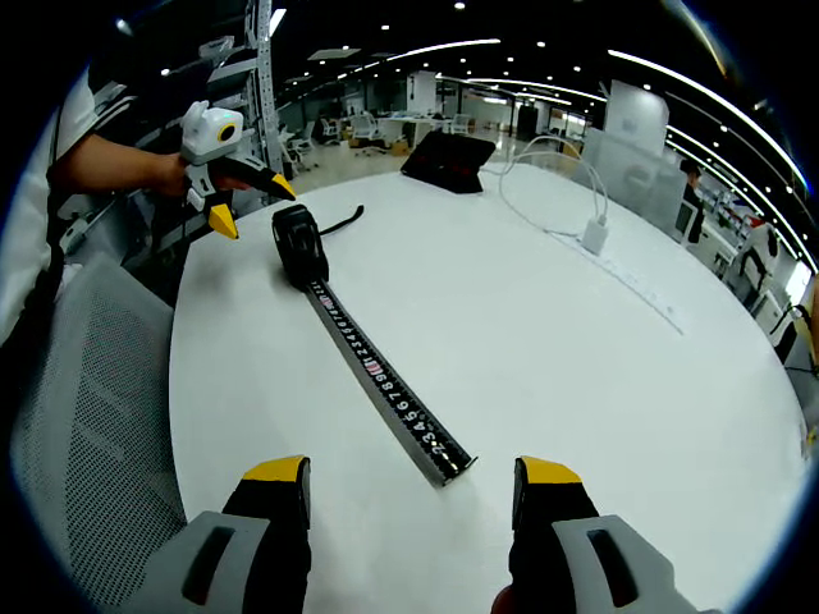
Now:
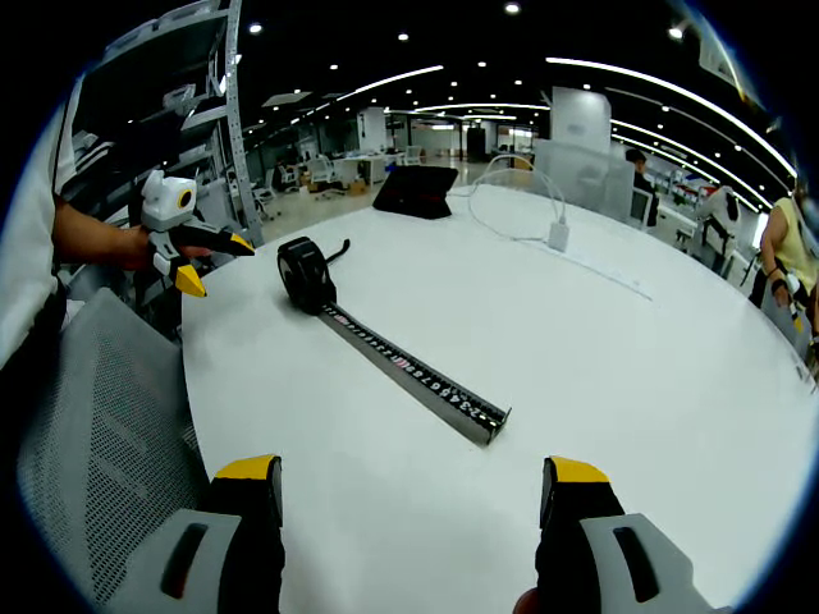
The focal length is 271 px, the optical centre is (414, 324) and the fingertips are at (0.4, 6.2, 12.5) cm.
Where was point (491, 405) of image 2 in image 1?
[457, 444]
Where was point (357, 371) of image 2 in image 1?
[330, 366]
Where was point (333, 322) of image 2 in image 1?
[317, 304]
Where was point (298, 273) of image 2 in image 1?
[287, 245]
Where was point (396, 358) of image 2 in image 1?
[369, 361]
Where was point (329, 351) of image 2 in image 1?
[308, 336]
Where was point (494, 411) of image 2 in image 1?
[460, 452]
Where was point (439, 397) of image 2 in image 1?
[402, 421]
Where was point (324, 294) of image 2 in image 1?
[316, 269]
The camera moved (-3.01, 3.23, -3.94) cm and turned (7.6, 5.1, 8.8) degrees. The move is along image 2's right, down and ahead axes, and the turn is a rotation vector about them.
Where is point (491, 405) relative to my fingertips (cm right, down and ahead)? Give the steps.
Match in image 1: (457, 444)
Lens distortion: small
With the camera's turn undone = (457, 444) rotated by (-7.6, -5.1, -8.8) degrees = (456, 481)
Shift in y = 481 - 405 = 76 px
Pixels from centre = 481 - 324 = 157 px
Depth = (focal length * move down - pixels from centre * move ahead) / shift = (271 * 3.23 - 157 * (-3.94)) / 76 = (875.33 - (-618.58)) / 76 = 1493.91 / 76 = 19.7 cm
Right of the camera ≈ 5.9 cm
Down from the camera ≈ 6.2 cm
From the fingertips = (right, down, depth) - fingertips = (5.9, 6.2, 19.7) - (0.4, 6.2, 12.5) = (5.5, 0.0, 7.2) cm
Between the fingers? no
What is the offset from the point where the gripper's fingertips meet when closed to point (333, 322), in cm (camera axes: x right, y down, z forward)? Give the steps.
Match in image 1: (317, 304)
Lens distortion: small
With the camera's turn undone = (317, 304) rotated by (-7.6, -5.1, -8.8) degrees = (289, 357)
Shift in x = 289 - 333 = -44 px
Pixels from centre = 289 - 414 = -125 px
Depth = (focal length * move right - pixels from centre * move ahead) / shift = (271 * (-3.01) - (-125) * (-3.94)) / (-44) = (-815.71 - 492.5) / (-44) = -1308.21 / (-44) = 29.7 cm
Right of the camera ≈ -9.2 cm
Down from the camera ≈ -0.1 cm
From the fingertips = (right, down, depth) - fingertips = (-9.2, -0.1, 29.7) - (0.4, 6.2, 12.5) = (-9.6, -6.3, 17.2) cm
Between the fingers? no
